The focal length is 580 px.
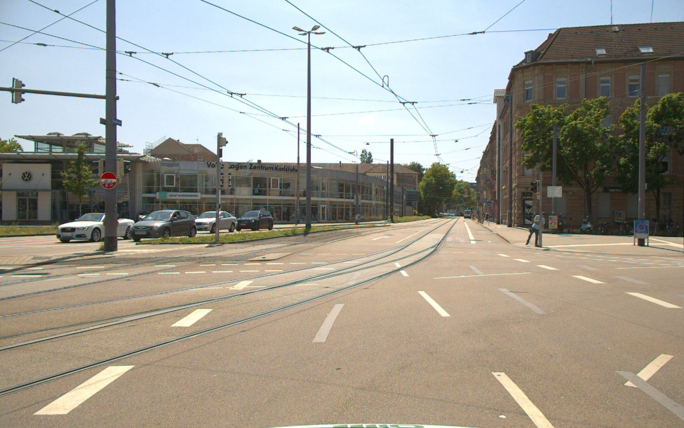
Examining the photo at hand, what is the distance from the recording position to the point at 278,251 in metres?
21.7

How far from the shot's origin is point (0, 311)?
8664mm

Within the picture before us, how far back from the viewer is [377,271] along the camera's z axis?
15.2 m

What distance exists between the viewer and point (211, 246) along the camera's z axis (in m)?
24.1

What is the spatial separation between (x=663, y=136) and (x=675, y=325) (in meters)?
48.7

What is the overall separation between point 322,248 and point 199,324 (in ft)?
55.1

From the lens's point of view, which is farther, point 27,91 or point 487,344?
point 27,91

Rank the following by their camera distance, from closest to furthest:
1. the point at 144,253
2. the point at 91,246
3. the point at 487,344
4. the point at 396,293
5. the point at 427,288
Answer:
1. the point at 487,344
2. the point at 396,293
3. the point at 427,288
4. the point at 144,253
5. the point at 91,246

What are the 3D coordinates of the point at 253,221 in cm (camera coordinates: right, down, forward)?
(-757, 82, 4647)

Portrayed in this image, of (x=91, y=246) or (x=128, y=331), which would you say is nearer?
(x=128, y=331)

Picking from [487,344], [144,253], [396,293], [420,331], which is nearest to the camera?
[487,344]

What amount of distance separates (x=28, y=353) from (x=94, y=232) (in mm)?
23021

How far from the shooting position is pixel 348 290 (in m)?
11.4

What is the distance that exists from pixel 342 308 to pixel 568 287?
520 centimetres

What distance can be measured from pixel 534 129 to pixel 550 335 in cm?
4546

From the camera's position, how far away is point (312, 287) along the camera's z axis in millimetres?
11711

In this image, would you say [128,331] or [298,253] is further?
[298,253]

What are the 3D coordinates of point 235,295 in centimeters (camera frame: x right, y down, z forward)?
(-209, 151, 1076)

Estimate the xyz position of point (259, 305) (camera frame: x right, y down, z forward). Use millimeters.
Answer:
(-1451, 1485, 9452)

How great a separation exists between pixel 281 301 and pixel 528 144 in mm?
41425

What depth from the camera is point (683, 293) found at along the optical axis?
11.1 m

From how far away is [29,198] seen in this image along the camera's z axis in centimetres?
6513

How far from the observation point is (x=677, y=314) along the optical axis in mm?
8715
